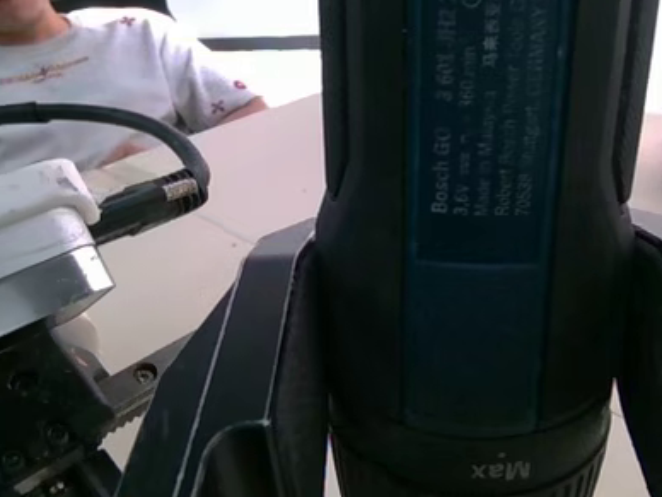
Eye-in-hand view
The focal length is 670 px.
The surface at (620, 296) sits 73mm from the camera.
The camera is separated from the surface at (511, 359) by 72mm.
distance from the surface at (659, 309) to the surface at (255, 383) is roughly 43mm
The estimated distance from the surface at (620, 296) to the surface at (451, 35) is 36mm.
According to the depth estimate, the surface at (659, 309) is 69mm from the camera.
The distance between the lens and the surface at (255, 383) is 62mm.
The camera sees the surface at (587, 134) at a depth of 63mm.
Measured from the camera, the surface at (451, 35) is 61mm away.
